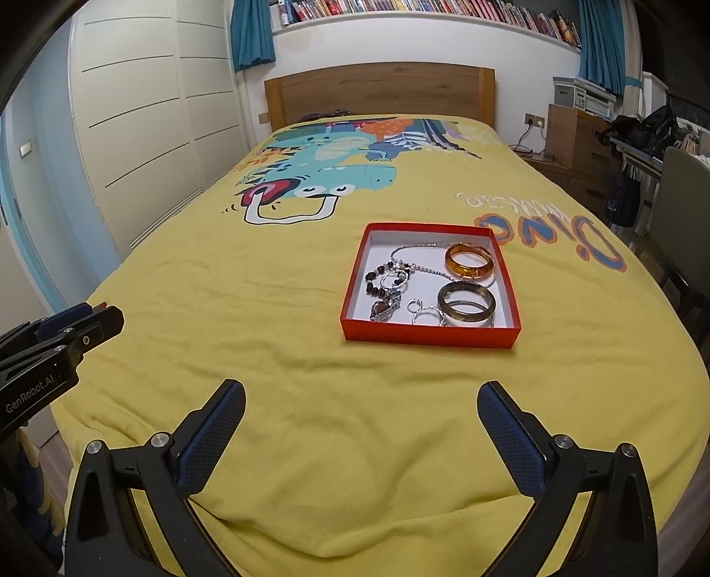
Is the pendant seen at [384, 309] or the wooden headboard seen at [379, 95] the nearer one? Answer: the pendant
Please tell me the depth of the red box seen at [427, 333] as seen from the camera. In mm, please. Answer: 284mm
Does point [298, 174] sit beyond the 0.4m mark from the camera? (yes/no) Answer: yes
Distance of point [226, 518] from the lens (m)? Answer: 0.171m
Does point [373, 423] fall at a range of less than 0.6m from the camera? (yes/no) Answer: yes
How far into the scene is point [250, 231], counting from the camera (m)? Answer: 0.546m
